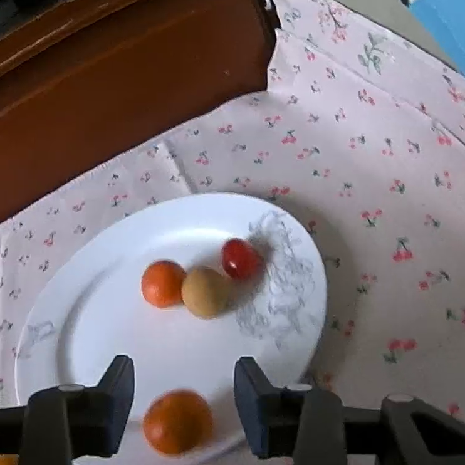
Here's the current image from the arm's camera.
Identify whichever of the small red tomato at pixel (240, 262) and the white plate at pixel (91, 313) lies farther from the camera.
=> The white plate
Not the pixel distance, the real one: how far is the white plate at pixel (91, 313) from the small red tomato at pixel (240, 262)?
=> 11.1 cm
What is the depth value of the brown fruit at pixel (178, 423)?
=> 19.7 cm
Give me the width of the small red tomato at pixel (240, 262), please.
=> 2.5 cm
